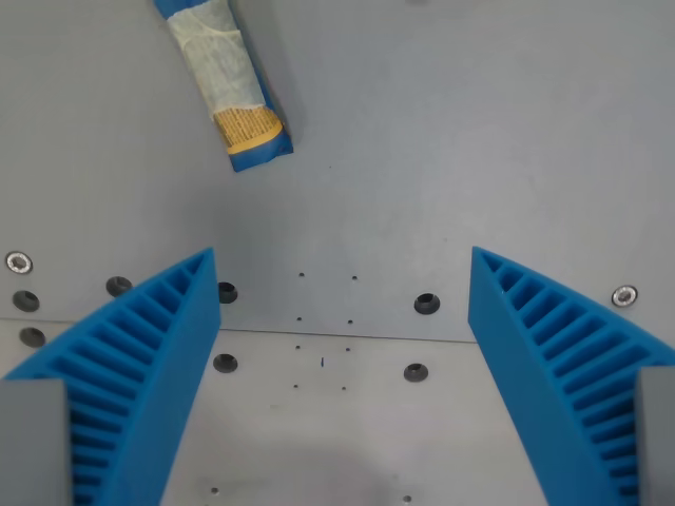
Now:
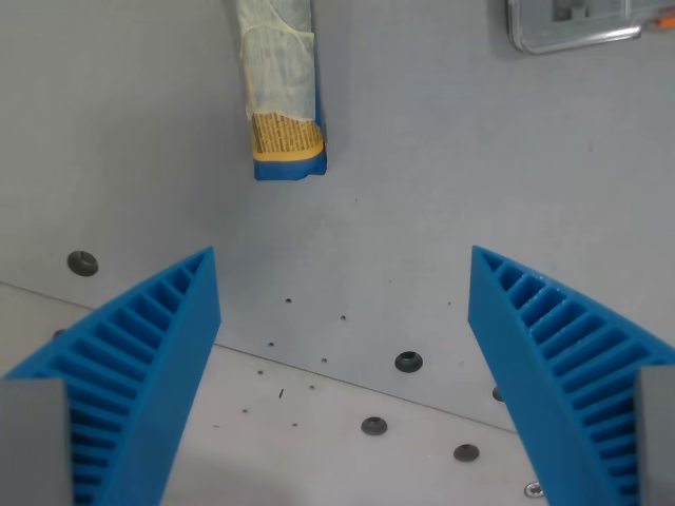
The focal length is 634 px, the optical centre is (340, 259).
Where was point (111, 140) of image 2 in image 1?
[109, 173]
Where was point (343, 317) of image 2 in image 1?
[354, 277]
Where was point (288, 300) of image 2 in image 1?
[301, 274]
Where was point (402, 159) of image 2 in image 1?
[357, 119]
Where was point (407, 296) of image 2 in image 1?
[404, 243]
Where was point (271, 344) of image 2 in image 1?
[299, 318]
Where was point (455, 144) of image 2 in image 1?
[399, 92]
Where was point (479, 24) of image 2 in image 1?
out of view
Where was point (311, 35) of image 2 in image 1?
[237, 32]
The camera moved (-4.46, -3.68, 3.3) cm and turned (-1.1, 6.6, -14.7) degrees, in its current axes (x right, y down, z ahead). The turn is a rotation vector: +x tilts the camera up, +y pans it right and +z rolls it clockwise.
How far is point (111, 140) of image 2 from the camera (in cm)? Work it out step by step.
In image 1: (109, 173)
Lens distortion: small
Without the rotation = (109, 173) rotated by (1.1, -6.6, 14.7) degrees = (55, 88)
Disparity in x = 55 - 111 = -56 px
Pixels from centre = 55 - 340 = -285 px
Depth = (focal length · move right - pixels from centre · move ahead) / disparity = (634 · (-4.46) - (-285) · 3.3) / (-56) = (-2827.64 - (-940.5)) / (-56) = -1887.14 / (-56) = 33.7 cm
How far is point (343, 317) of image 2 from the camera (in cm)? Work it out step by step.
In image 1: (354, 277)
Lens distortion: small
Without the rotation = (354, 277) rotated by (1.1, -6.6, 14.7) degrees = (278, 259)
Disparity in x = 278 - 343 = -65 px
Pixels from centre = 278 - 340 = -62 px
Depth = (focal length · move right - pixels from centre · move ahead) / disparity = (634 · (-4.46) - (-62) · 3.3) / (-65) = (-2827.64 - (-204.6)) / (-65) = -2623.04 / (-65) = 40.4 cm
